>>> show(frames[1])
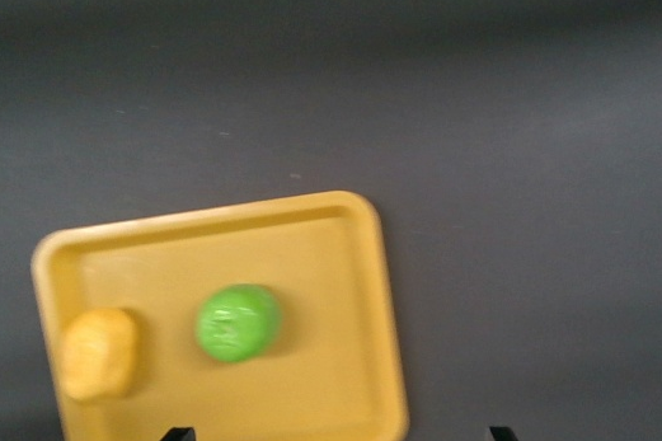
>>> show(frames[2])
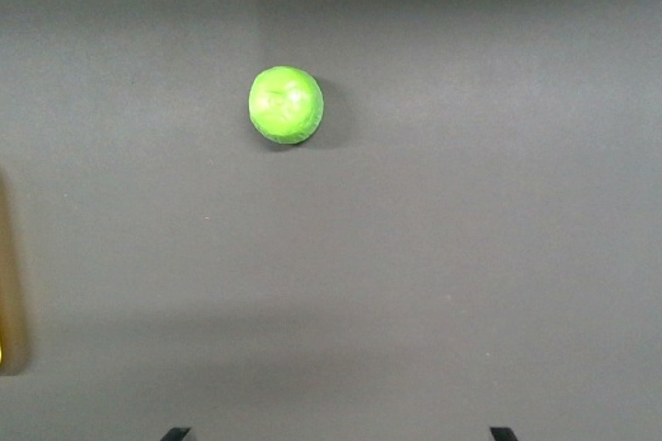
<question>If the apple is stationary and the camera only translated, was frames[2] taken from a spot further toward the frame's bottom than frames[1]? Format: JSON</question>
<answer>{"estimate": "yes"}</answer>
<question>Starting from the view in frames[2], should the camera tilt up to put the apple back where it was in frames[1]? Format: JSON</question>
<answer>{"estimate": "yes"}</answer>
